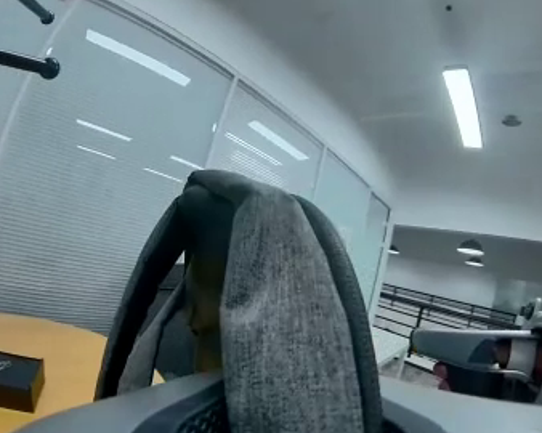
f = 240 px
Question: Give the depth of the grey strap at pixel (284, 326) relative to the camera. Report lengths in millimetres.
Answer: Around 70 mm

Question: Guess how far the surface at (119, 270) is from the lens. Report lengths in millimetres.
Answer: Around 1150 mm

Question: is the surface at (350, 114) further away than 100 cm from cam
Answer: Yes

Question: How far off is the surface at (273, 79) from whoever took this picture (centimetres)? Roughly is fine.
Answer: Around 182 cm

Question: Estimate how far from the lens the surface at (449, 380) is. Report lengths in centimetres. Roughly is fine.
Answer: Around 16 cm

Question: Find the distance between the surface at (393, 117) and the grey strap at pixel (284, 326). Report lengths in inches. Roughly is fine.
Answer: Around 136 in

